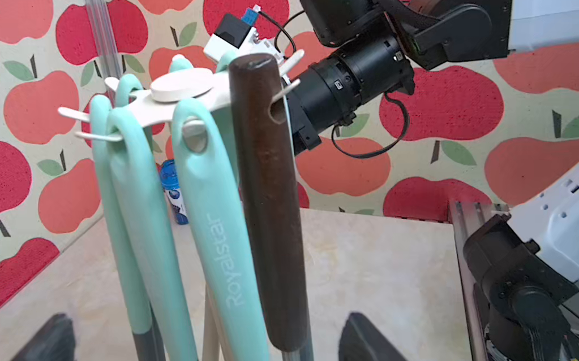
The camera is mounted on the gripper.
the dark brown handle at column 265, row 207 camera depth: 14 cm
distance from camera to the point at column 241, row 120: 13 cm
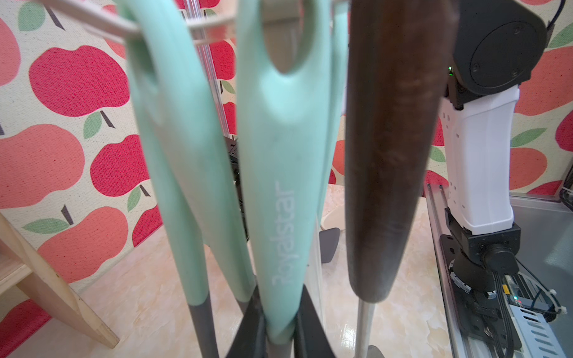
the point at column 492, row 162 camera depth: 24 cm
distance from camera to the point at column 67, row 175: 44 cm
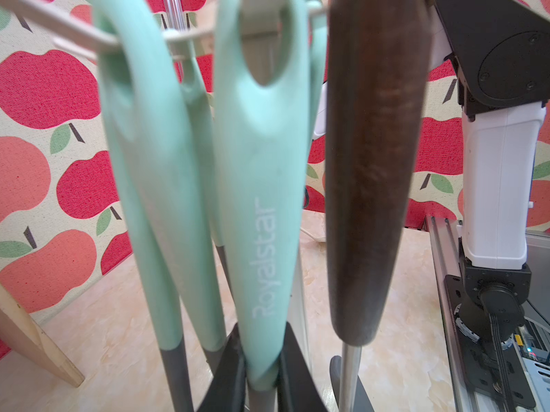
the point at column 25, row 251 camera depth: 43 cm
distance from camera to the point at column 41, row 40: 41 cm
